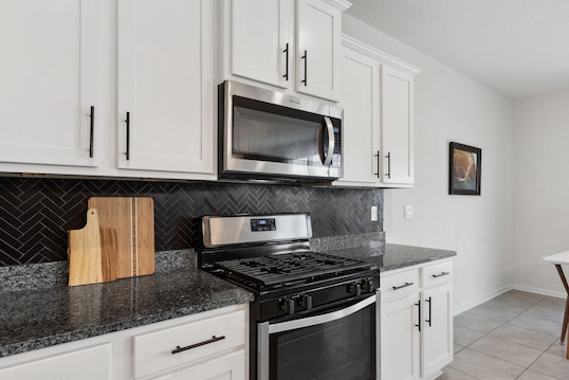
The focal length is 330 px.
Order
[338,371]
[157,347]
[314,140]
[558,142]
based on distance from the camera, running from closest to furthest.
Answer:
[157,347]
[338,371]
[314,140]
[558,142]

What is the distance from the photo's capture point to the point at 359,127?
7.21 ft

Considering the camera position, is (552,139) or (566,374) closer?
(566,374)

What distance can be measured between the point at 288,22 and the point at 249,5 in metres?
0.24

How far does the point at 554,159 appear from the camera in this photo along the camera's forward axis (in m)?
4.26

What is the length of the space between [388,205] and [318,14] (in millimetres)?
1652

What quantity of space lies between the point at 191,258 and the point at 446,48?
302 cm

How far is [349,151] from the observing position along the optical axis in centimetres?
214

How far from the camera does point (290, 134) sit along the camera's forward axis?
5.82 ft

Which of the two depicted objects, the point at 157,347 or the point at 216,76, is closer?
the point at 157,347

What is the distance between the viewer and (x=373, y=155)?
89.6 inches

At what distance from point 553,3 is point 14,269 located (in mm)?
3629

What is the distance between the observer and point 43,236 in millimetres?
1456

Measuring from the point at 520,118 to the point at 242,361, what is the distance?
5.16 metres

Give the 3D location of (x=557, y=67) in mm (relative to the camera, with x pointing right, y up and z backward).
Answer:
(2980, 1333, -3511)

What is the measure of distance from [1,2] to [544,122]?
551 cm

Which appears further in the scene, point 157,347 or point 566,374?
point 566,374

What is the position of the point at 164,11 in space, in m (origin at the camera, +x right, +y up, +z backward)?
(-0.51, 0.76, -1.49)

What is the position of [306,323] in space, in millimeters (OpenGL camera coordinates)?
(95, -573, -1404)

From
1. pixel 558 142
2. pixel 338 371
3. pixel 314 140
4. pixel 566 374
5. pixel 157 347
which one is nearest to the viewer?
pixel 157 347

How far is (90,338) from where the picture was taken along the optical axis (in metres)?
0.99

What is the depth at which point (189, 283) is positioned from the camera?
1.47 metres

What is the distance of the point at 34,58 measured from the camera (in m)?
1.22
